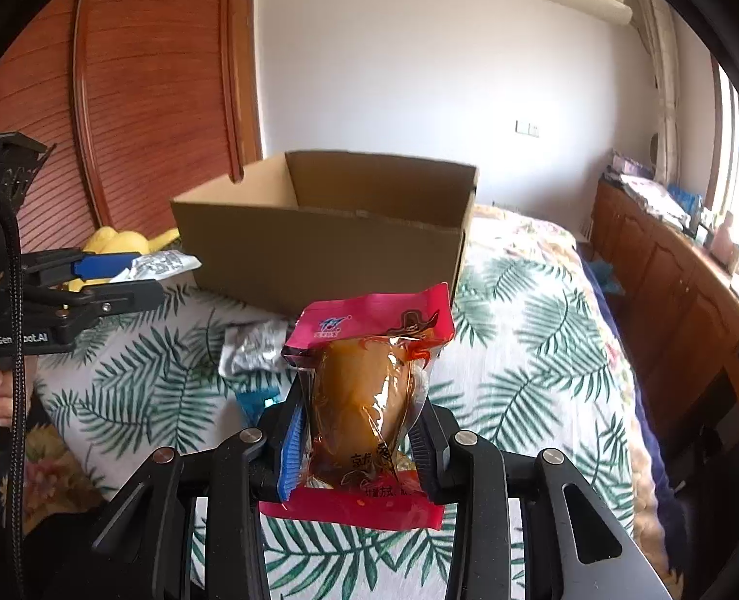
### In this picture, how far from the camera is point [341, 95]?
approximately 1717 mm

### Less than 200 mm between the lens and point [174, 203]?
no

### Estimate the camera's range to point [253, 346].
approximately 241 mm

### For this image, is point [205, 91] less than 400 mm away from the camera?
no

